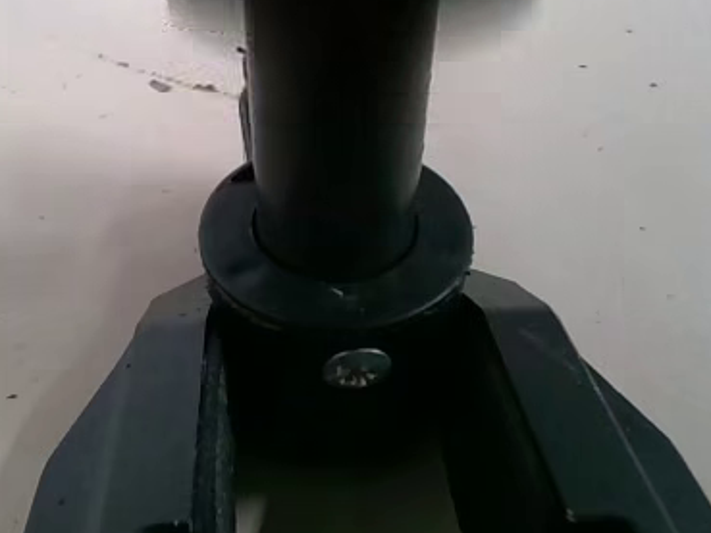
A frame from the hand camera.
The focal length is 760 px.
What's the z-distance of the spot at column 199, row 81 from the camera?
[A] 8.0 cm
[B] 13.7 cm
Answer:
B
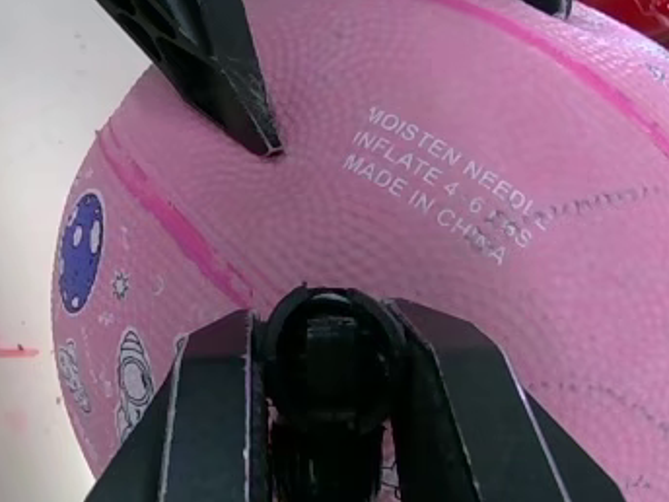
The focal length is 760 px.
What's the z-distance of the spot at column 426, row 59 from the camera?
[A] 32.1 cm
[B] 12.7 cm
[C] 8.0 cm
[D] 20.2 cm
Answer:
B
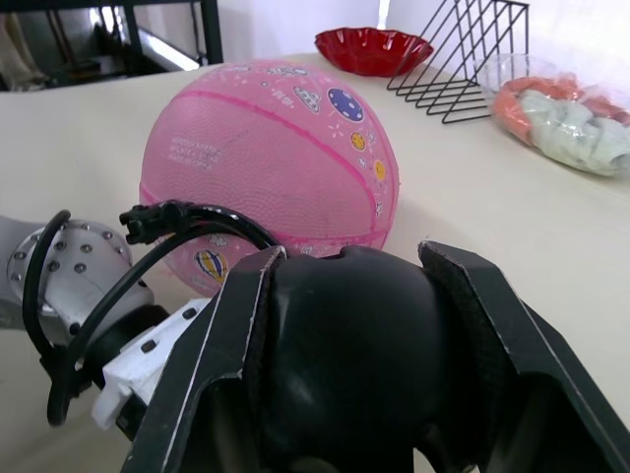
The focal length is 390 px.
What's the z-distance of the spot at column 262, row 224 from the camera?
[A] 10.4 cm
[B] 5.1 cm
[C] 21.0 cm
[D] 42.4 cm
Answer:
C
